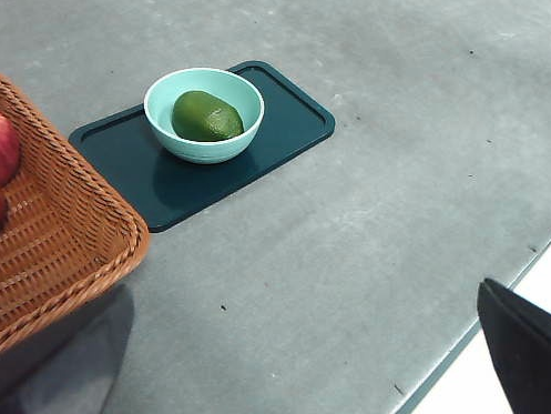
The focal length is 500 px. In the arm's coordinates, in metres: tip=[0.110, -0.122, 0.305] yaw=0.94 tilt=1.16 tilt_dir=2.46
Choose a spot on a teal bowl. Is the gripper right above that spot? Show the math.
Teal bowl: pixel (167, 123)
Where the gripper would land: below the image
Gap right in the image ≈ -0.124 m
Gap up in the image ≈ 0.356 m
Image right, in the arm's axes = (cos(yaw), sin(yaw)) = (cos(0.94), sin(0.94)) = (0.590, 0.808)
Image up, in the arm's axes = (-sin(yaw), cos(yaw)) = (-0.808, 0.590)
Move = gap right · image right + gap up · image up = -0.124 · (0.590, 0.808) + 0.356 · (-0.808, 0.590) = (-0.361, 0.110) m
New position = tip + move = (0.110, -0.122) + (-0.361, 0.110) = (-0.251, -0.012) m
Length of the move = √((-0.361)² + 0.110²) = 0.377 m
Lined up (within 0.02 m)? 0.377 ≥ 0.02, so no
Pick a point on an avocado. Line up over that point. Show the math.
Avocado: pixel (206, 117)
Where the gripper would land: below the image
Gap right in the image ≈ -0.081 m
Gap up in the image ≈ 0.347 m
Image right, in the arm's axes = (cos(yaw), sin(yaw)) = (cos(0.94), sin(0.94)) = (0.590, 0.808)
Image up, in the arm's axes = (-sin(yaw), cos(yaw)) = (-0.808, 0.590)
Move = gap right · image right + gap up · image up = -0.081 · (0.590, 0.808) + 0.347 · (-0.808, 0.590) = (-0.328, 0.139) m
New position = tip + move = (0.110, -0.122) + (-0.328, 0.139) = (-0.218, 0.017) m
Length of the move = √((-0.328)² + 0.139²) = 0.356 m
Lined up before moving (within 0.02 m)? 0.356 ≥ 0.02, so no
